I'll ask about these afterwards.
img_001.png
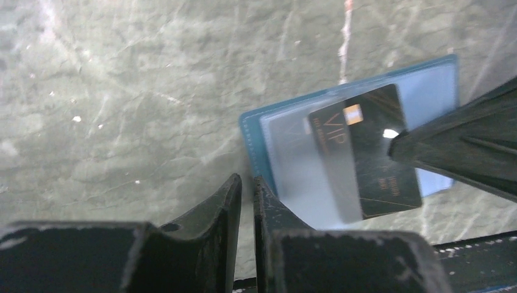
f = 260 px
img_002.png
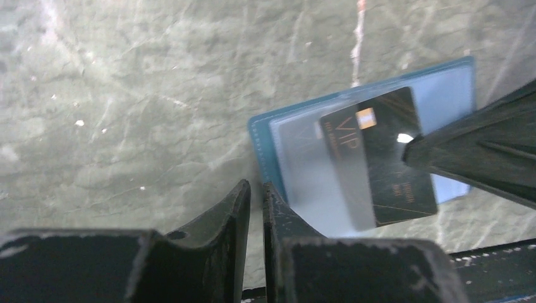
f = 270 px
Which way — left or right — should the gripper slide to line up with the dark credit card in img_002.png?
Right.
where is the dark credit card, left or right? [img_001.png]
Right.
